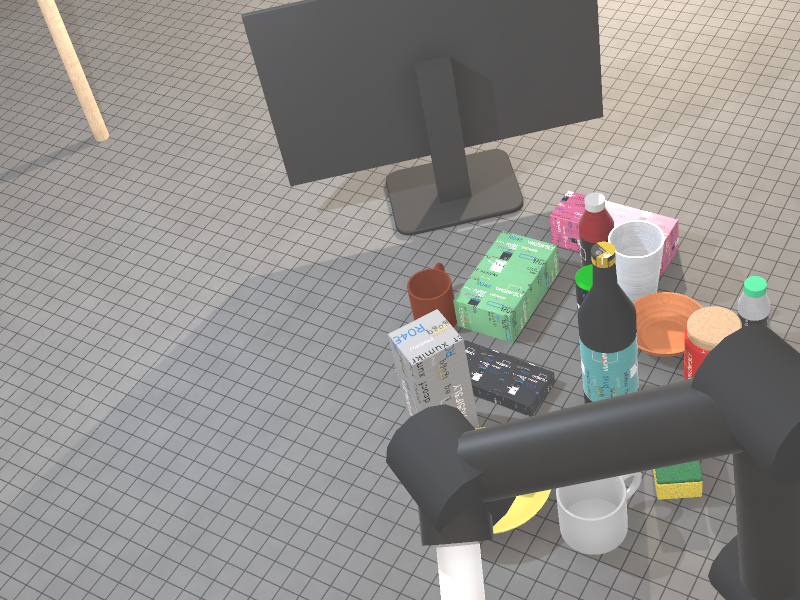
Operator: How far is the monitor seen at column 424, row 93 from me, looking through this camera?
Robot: Roughly 6.3 feet.
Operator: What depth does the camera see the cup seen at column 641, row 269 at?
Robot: Roughly 5.9 feet.
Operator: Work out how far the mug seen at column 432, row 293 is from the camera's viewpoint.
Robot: Roughly 6.2 feet.
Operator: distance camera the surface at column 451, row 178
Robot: Roughly 6.7 feet.
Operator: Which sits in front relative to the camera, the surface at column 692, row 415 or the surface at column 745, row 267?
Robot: The surface at column 692, row 415.
